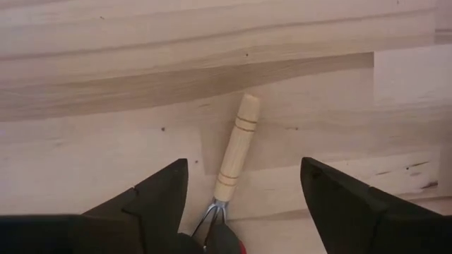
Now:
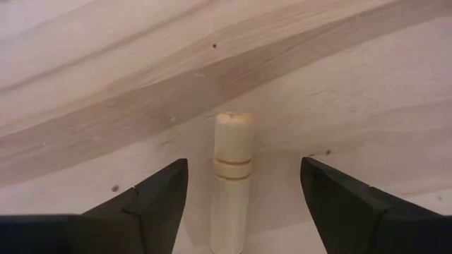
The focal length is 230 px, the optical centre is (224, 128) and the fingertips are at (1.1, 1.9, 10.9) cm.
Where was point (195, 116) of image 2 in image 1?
[226, 92]
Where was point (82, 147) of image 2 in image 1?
[147, 98]
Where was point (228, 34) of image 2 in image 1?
[256, 50]
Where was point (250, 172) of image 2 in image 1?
[255, 130]
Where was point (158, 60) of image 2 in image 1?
[212, 54]
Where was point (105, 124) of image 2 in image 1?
[167, 86]
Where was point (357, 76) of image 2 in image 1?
[317, 89]
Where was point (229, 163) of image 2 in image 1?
[245, 120]
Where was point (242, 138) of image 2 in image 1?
[255, 109]
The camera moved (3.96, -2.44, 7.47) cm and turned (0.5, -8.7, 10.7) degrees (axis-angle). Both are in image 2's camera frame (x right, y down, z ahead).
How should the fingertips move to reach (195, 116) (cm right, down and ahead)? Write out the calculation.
In image 1: (226, 92)
Lens distortion: small
With the camera's turn undone = (226, 92) rotated by (-0.5, 8.7, -10.7) degrees = (254, 91)
Shift in x = 254 − 195 = 59 px
Pixels from centre = 254 − 224 = 30 px
Depth = (focal length × move right − pixels from centre × move ahead) / shift = (230 × 3.96 − 30 × 7.47) / 59 = (910.8 − 224.1) / 59 = 686.7 / 59 = 11.6 cm
Right of the camera = (x − centre x) × depth / focal length = (195 − 224) × 11.6 / 230 = -1.5 cm
Down from the camera = (y − centre y) × depth / focal length = (116 − 128) × 11.6 / 230 = -0.6 cm
Offset = (right, down, depth) − fingertips = (-1.5, -0.6, 11.6) − (1.1, 1.9, 10.9) = (-2.6, -2.5, 0.7) cm
If I closed now, would that point be between the fingertips? no
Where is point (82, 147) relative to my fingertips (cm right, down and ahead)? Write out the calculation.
In image 1: (147, 98)
Lens distortion: small
With the camera's turn undone = (147, 98) rotated by (-0.5, 8.7, -10.7) degrees = (180, 112)
Shift in x = 180 − 82 = 98 px
Pixels from centre = 180 − 224 = -44 px
Depth = (focal length × move right − pixels from centre × move ahead) / shift = (230 × 3.96 − (-44) × 7.47) / 98 = (910.8 − (-328.68)) / 98 = 1239.48 / 98 = 12.6 cm
Right of the camera = (x − centre x) × depth / focal length = (82 − 224) × 12.6 / 230 = -7.8 cm
Down from the camera = (y − centre y) × depth / focal length = (147 − 128) × 12.6 / 230 = 1.0 cm
Offset = (right, down, depth) − fingertips = (-7.8, 1.0, 12.6) − (1.1, 1.9, 10.9) = (-8.9, -0.9, 1.7) cm
If I closed now, would that point be between the fingertips? no
